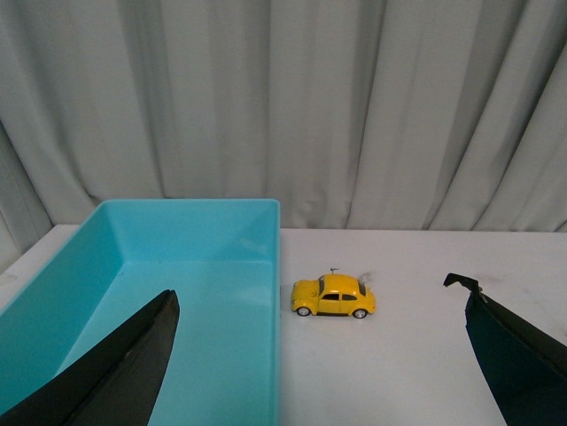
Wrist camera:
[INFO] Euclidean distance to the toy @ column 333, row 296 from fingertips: 0.336 meters.
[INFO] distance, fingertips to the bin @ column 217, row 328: 0.349 meters.
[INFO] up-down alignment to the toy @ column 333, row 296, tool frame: Down by 0.225 meters.
